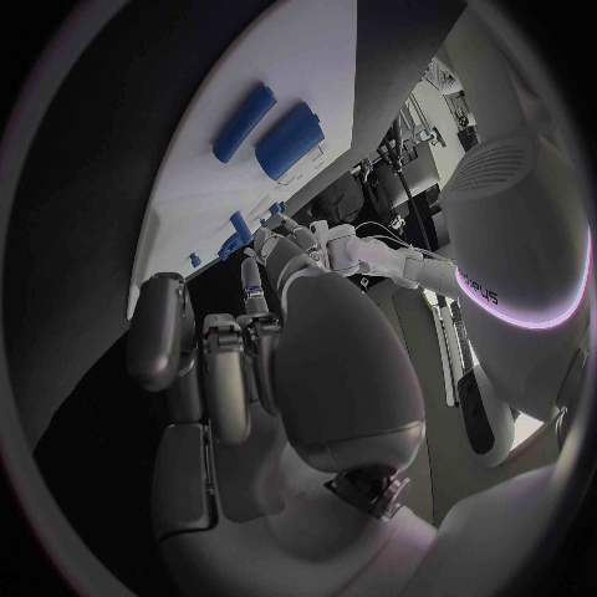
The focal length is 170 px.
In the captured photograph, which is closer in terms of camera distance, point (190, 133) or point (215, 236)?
point (190, 133)

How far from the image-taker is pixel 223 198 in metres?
0.160

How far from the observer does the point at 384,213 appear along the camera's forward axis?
197.4 centimetres

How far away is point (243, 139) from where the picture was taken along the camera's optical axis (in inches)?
3.48

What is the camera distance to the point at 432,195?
6.796 feet

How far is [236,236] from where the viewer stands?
0.325 m

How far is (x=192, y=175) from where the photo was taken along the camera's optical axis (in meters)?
0.103

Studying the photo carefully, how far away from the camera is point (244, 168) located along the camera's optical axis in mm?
150

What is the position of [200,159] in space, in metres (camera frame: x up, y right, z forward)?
(0.082, -0.069, 0.096)

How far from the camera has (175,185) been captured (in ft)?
0.319

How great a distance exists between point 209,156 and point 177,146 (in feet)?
0.105

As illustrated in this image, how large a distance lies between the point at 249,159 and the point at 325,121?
103 mm

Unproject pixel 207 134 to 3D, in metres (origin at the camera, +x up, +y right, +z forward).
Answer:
(0.086, -0.057, 0.081)

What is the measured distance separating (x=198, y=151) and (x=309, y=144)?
3.57 inches

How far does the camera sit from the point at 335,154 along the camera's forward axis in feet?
0.990

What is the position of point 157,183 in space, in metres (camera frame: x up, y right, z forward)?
(0.064, -0.095, 0.082)

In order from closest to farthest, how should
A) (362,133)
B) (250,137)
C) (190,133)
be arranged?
1. (190,133)
2. (250,137)
3. (362,133)

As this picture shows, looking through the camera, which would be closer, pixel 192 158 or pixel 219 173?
pixel 192 158

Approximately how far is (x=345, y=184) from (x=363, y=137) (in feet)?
3.719

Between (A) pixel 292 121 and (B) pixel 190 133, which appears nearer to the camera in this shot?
(B) pixel 190 133

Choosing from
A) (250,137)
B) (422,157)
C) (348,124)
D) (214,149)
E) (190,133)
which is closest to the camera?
(190,133)

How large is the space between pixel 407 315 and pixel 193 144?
263.0 centimetres

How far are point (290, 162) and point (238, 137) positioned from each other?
5.9cm
